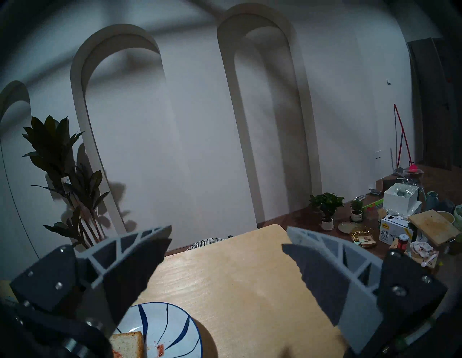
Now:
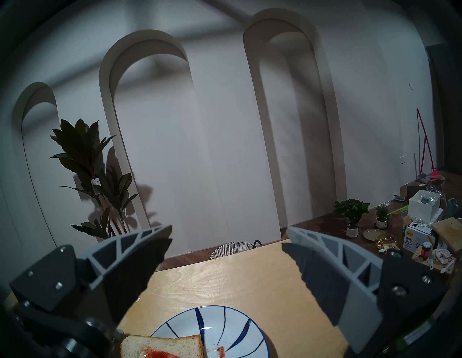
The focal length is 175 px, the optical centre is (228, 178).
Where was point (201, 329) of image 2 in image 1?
[145, 326]
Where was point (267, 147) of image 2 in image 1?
[243, 143]
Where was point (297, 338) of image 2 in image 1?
[241, 338]
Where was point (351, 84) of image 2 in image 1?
[326, 79]
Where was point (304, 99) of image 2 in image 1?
[279, 94]
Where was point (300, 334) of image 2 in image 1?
[244, 334]
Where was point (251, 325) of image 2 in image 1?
[190, 323]
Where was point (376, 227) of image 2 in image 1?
[351, 220]
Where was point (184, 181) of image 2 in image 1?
[158, 178]
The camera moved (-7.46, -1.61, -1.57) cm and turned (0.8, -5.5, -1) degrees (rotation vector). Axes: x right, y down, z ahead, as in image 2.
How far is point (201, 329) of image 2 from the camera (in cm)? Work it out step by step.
Same point in image 1: (145, 326)
Lens distortion: too large to triangulate
Estimated depth ≈ 27.7 cm
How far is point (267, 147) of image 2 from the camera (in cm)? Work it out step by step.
Same point in image 1: (243, 143)
Lens distortion: small
Without the rotation = (243, 143) rotated by (-0.8, 5.5, 1) degrees = (261, 146)
Parallax in x = 261 − 267 = -6 px, too small to triangulate
Estimated depth ≈ 176.5 cm
